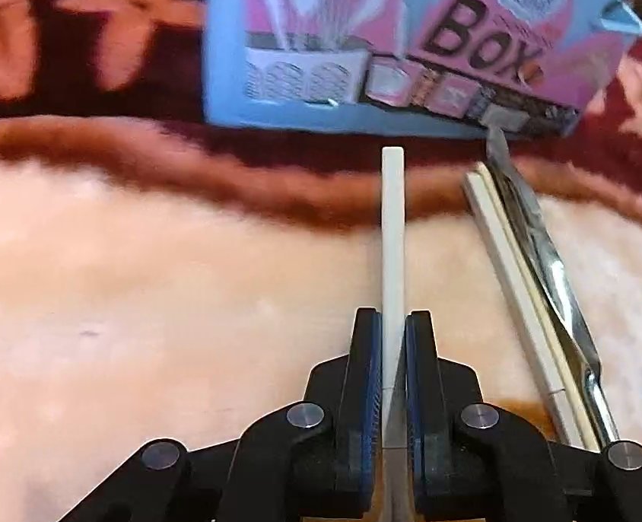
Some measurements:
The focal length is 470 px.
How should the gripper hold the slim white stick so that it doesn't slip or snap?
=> Grip it squarely between both jaws with gentle, steady pressure.
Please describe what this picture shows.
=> A black two-jawed gripper is around a slim white stick above a soft cream, orange and dark red blanket, with more pale sticks, a shiny metal object and a blue and pink package nearby.
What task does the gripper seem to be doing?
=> Picking up or placing a white stick
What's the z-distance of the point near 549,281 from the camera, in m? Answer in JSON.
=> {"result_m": 0.154}
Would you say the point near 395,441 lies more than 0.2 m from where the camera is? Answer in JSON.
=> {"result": false}
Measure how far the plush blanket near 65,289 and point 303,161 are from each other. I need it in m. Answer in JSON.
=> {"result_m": 0.095}
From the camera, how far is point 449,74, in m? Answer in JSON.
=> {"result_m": 0.163}
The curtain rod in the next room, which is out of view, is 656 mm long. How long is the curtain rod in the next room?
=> The curtain rod is 656 mm long.
